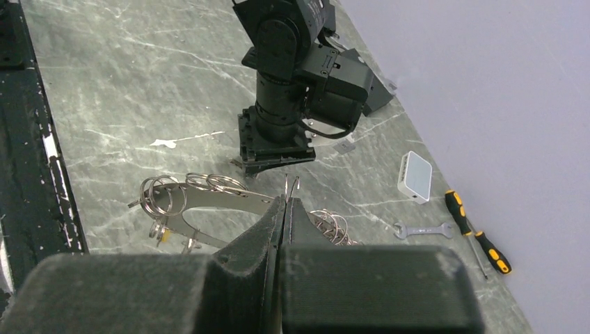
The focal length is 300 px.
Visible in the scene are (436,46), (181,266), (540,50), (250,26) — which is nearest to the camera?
(181,266)

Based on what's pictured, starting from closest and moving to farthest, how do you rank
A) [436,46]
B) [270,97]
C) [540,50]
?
[270,97], [540,50], [436,46]

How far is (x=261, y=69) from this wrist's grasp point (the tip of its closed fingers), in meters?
0.17

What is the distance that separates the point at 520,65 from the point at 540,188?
24.1 centimetres

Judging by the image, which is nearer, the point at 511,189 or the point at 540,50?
the point at 540,50

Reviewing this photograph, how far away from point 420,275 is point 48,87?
524 millimetres

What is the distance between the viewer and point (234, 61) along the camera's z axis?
575 millimetres

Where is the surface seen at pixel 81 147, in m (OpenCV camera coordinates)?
(-0.285, -0.023, 0.389)

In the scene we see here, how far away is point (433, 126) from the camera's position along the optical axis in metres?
0.73

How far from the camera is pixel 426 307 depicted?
30mm

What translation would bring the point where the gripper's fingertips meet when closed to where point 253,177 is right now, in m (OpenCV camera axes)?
(-0.069, 0.001, 0.337)

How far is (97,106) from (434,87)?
673 mm

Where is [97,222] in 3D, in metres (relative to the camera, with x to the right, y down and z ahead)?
(-0.246, 0.069, 0.362)

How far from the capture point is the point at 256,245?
8.5 centimetres

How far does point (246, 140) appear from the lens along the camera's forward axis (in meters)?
0.39

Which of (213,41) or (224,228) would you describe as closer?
(224,228)

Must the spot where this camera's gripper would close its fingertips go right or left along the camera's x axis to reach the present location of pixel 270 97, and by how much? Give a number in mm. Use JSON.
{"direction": "left", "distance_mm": 25}

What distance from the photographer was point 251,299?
5.2cm

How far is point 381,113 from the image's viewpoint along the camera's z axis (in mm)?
719

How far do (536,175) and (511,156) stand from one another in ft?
0.18

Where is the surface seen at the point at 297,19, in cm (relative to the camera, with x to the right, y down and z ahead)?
(-0.2, -11.8, 24.4)

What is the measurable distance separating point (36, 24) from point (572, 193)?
922 millimetres

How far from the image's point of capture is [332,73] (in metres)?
0.29

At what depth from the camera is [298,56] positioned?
0.886 ft

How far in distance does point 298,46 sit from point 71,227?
329 mm

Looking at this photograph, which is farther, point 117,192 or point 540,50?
point 540,50

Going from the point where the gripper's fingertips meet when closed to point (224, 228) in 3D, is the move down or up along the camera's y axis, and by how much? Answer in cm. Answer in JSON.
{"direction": "down", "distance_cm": 7.1}
